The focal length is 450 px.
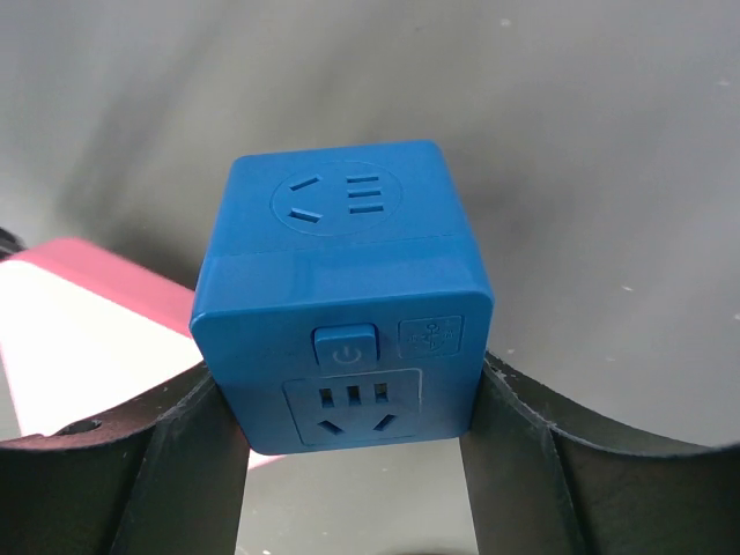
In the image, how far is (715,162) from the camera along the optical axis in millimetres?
153

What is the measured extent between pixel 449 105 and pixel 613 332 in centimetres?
10.5

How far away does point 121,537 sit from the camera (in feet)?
0.21

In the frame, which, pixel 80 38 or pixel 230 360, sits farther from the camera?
pixel 80 38

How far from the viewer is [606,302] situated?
16.9cm

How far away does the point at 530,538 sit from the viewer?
7.9cm

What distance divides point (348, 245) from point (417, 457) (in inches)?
5.33

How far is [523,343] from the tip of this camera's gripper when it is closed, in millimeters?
70

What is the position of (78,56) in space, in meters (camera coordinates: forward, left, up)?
(0.194, 0.127, 0.098)

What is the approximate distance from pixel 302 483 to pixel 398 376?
0.14 metres

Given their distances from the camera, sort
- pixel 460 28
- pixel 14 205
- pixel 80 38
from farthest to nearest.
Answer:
pixel 14 205 > pixel 80 38 > pixel 460 28

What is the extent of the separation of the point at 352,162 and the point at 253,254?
39mm

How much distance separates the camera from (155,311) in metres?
0.16

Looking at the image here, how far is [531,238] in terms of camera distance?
170 millimetres

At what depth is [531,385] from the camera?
0.10 metres

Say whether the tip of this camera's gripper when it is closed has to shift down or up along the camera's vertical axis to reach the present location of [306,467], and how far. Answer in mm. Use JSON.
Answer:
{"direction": "down", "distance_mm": 66}

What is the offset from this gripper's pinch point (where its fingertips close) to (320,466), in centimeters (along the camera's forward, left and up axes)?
(5.8, 1.9, -6.5)

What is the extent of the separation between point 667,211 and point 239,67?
0.17 m

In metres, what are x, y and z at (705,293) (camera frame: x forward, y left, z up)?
(0.161, -0.121, -0.004)

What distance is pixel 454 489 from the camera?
0.641ft

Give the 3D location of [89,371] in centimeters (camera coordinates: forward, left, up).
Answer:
(17.1, 10.7, -3.4)

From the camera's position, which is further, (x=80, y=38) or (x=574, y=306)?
(x=80, y=38)

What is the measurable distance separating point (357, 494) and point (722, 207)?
0.605ft

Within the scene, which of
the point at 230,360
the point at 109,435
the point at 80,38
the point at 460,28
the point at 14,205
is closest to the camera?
the point at 109,435

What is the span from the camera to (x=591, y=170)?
0.16 meters

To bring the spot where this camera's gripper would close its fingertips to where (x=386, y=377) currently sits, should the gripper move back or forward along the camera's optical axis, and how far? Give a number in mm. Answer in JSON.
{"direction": "back", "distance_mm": 51}
